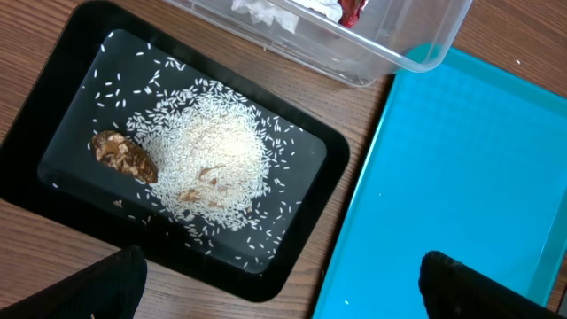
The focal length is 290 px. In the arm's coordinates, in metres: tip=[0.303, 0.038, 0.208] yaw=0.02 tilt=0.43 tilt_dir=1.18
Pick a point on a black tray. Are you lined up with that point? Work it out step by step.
Black tray: at (44, 150)
Going straight down, the gripper lands at: (247, 179)
Offset right in the image ≈ -0.189 m
Offset up in the image ≈ 0.030 m
Image right, in the arm's axes = (cos(yaw), sin(yaw)) = (cos(0.02), sin(0.02)) = (1.000, 0.020)
Image up, in the arm's axes = (-sin(yaw), cos(yaw)) = (-0.020, 1.000)
Move = offset right * image right + offset up * image up = -0.189 * (1.000, 0.020) + 0.030 * (-0.020, 1.000) = (-0.190, 0.026) m
New position = tip + move = (0.303, 0.038) + (-0.190, 0.026) = (0.113, 0.064) m
Distance to move = sqrt((-0.190)^2 + 0.026^2) = 0.192 m
Lined up (within 0.02 m)? 0.192 >= 0.02, so no
